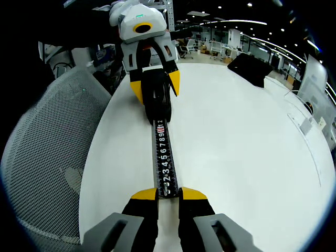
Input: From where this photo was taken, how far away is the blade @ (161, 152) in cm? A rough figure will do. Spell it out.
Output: fifteen centimetres
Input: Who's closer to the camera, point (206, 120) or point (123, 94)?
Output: point (206, 120)
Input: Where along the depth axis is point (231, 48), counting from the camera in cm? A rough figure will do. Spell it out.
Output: two hundred seventy-two centimetres
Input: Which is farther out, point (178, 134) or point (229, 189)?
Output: point (178, 134)
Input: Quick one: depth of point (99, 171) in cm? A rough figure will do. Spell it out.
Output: fourteen centimetres
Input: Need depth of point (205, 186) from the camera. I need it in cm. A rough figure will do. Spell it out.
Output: thirteen centimetres
